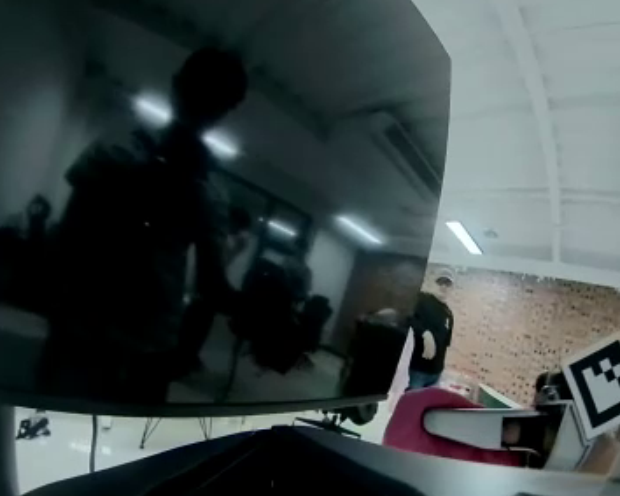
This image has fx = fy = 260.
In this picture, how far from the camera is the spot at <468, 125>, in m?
Close to 2.069 meters.
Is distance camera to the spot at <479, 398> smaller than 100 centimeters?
No.
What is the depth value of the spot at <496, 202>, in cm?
I'd say 297.0 centimeters.
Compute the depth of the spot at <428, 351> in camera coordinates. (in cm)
Depth: 195.8 centimeters.
